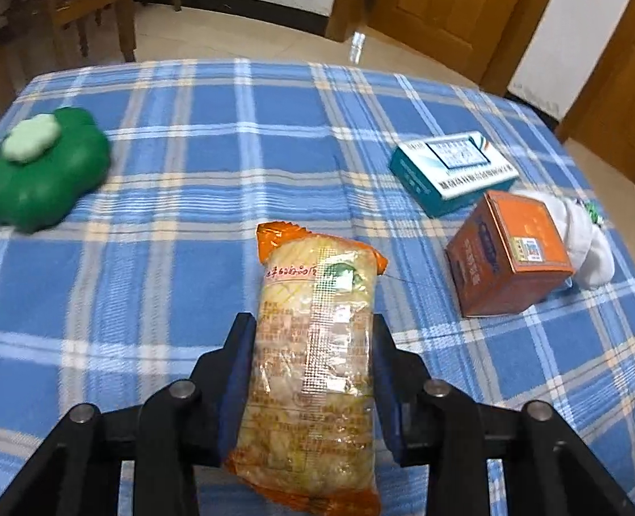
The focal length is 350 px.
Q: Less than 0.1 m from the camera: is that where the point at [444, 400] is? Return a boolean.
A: True
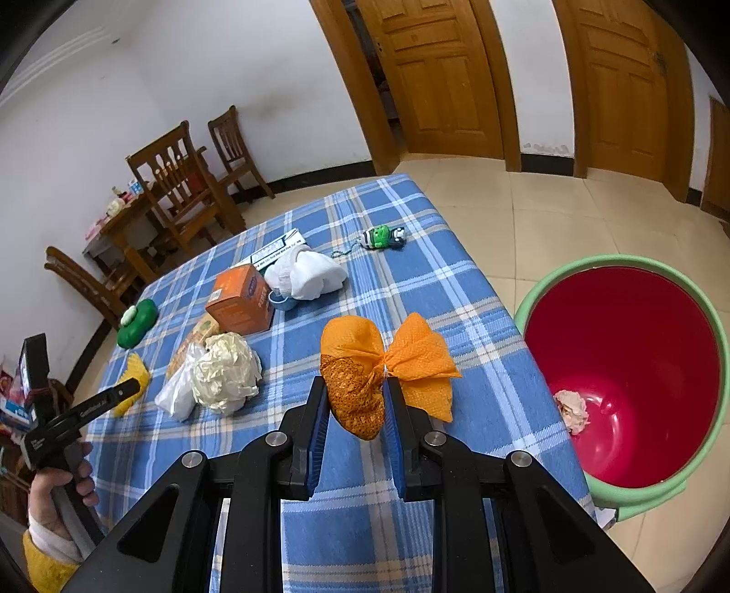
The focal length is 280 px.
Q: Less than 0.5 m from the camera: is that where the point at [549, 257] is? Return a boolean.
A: False
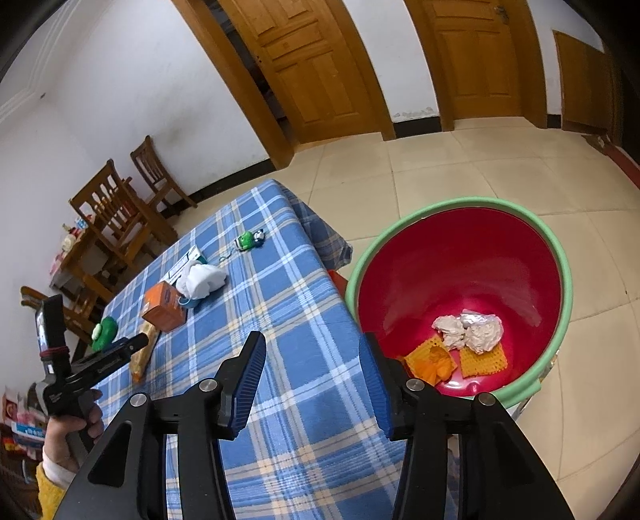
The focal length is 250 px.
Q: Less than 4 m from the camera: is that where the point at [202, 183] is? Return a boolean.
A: True
